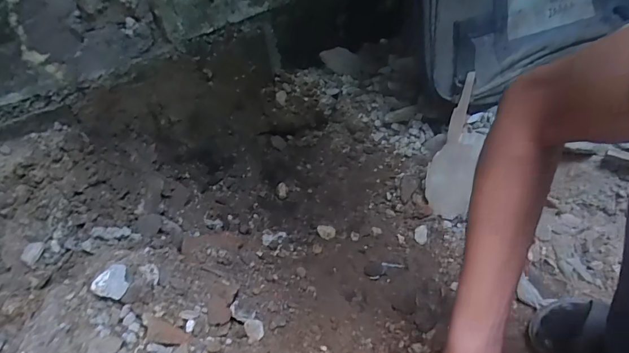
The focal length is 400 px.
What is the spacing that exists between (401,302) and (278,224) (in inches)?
11.75

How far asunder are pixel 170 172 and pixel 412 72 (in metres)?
0.609

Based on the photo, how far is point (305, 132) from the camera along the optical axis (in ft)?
3.164

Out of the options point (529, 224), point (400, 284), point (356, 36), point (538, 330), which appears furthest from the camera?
point (356, 36)

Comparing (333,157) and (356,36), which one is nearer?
(333,157)

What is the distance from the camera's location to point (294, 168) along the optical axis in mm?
917

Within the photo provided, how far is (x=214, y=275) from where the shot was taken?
67.2 centimetres

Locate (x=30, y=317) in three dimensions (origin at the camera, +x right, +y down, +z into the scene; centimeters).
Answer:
(-43.0, 21.4, 61.0)

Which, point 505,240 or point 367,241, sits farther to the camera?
point 367,241

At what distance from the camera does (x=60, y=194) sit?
2.469 ft

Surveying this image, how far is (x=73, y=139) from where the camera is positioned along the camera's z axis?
76.4cm

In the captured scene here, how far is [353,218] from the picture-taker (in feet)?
2.590

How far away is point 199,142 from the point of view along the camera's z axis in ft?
3.054

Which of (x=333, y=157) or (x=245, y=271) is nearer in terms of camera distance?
(x=245, y=271)

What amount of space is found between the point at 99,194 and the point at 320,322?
0.464 m

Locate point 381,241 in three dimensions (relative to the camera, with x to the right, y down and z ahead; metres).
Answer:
(0.123, 0.120, 0.738)

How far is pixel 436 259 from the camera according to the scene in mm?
693

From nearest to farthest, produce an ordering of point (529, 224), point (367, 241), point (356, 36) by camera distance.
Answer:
point (529, 224), point (367, 241), point (356, 36)

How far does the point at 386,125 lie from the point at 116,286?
59.4 centimetres

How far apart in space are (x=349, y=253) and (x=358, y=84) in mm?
429

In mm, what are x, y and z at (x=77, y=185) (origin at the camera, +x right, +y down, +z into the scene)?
(-441, 16, 747)

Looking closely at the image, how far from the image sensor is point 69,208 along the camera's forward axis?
74.1 centimetres

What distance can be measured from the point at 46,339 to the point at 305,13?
2.818ft
